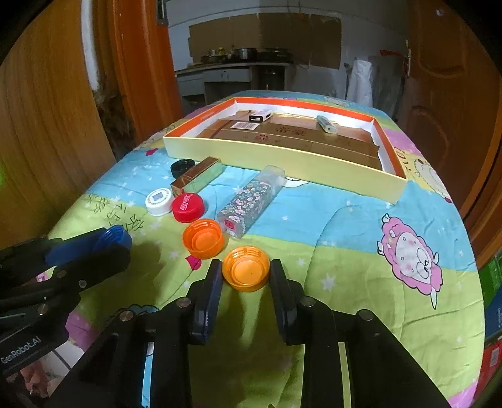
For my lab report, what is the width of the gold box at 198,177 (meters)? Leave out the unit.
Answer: 0.025
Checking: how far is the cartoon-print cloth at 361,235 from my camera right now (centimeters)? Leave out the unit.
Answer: 14.2
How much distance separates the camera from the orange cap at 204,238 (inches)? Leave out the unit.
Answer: 5.6
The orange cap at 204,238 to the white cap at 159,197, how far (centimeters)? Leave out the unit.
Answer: 7.2
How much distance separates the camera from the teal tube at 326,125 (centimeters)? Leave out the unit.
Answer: 26.7
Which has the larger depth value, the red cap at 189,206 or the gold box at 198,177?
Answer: gold box
